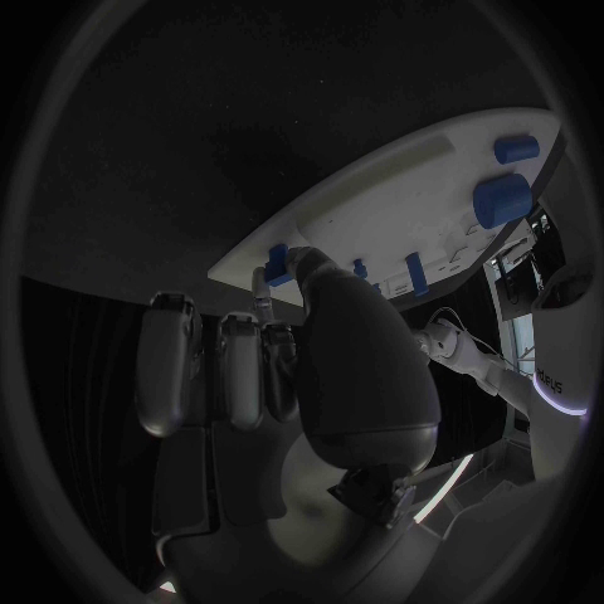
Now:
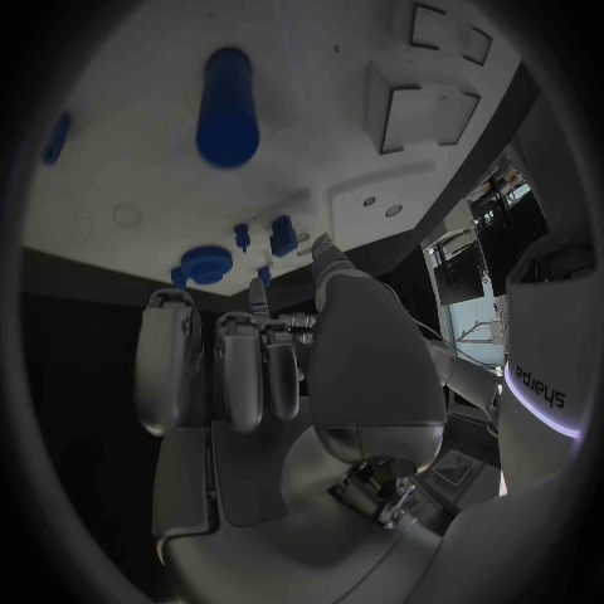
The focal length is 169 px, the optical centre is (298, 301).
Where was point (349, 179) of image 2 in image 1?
[433, 262]
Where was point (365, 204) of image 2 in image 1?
[440, 270]
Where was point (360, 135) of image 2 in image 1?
[442, 250]
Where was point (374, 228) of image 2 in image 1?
[443, 276]
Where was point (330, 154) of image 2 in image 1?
[428, 257]
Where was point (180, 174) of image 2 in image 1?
[377, 275]
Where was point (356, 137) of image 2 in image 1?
[440, 251]
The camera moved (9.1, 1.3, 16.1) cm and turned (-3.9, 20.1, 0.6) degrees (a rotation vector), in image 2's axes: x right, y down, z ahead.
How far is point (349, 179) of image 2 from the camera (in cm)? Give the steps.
Match in image 1: (433, 262)
Lens distortion: too large to triangulate
Estimated depth ≈ 13.0 cm
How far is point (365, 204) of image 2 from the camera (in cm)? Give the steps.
Match in image 1: (440, 270)
Lens distortion: too large to triangulate
Estimated depth ≈ 15.8 cm
